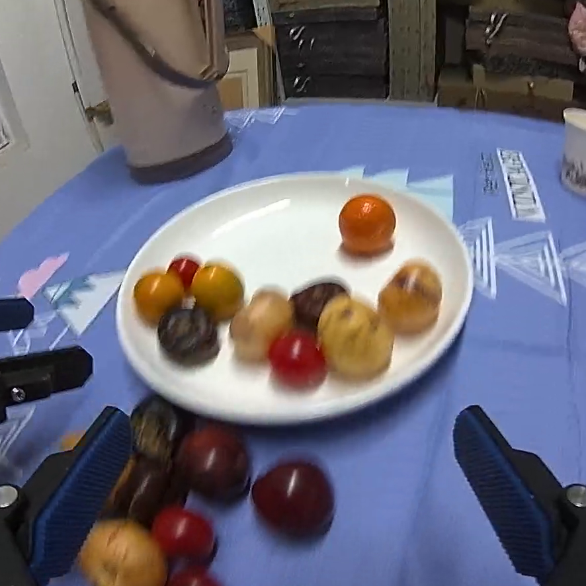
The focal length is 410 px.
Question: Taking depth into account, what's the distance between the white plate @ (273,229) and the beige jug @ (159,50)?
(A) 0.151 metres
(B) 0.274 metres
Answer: B

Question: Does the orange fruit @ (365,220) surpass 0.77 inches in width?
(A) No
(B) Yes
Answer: B

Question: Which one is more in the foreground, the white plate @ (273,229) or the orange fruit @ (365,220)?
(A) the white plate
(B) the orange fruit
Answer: B

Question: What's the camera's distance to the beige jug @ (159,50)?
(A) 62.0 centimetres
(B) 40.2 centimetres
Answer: B

